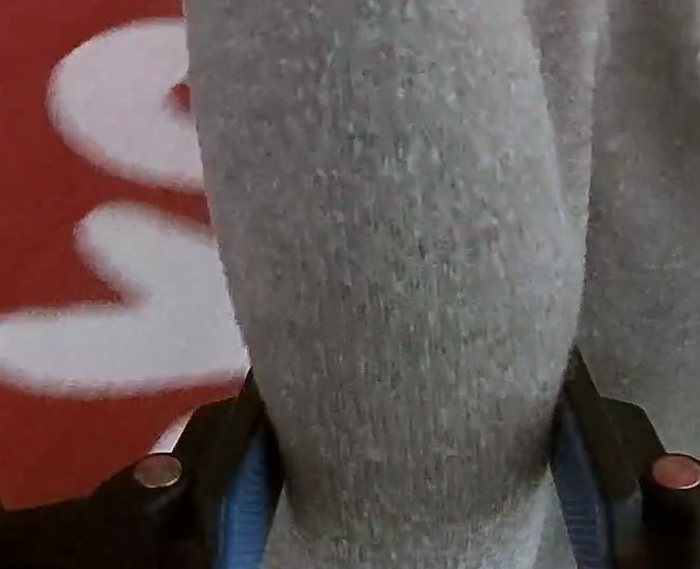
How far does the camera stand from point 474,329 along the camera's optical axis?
8.9 cm

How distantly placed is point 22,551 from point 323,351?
52 mm

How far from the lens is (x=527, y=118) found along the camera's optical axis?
88 mm

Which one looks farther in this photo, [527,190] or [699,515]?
[527,190]

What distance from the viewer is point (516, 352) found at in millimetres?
92

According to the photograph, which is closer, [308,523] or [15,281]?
[308,523]

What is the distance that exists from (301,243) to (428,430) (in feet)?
0.106

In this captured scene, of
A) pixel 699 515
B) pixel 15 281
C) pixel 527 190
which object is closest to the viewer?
pixel 699 515

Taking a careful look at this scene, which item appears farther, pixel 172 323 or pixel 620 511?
pixel 172 323

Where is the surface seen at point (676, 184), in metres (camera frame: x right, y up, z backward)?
(0.082, 0.023, -0.148)

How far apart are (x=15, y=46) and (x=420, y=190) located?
7.16 inches

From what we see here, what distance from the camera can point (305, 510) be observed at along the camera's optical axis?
0.101m

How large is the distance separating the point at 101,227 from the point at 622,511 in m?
0.181

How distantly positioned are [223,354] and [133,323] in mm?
33

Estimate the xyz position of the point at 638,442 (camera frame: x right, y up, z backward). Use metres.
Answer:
(0.041, -0.024, -0.086)

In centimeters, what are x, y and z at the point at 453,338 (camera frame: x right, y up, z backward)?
(1.4, -0.7, -8.8)

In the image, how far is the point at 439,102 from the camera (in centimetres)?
8.0

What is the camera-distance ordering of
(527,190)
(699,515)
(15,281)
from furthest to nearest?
(15,281)
(527,190)
(699,515)

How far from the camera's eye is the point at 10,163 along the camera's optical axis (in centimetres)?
19.3

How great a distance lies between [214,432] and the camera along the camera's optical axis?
94mm

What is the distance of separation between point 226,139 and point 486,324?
0.044 metres

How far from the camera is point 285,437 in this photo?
0.099 m

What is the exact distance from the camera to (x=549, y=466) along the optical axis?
0.104 meters
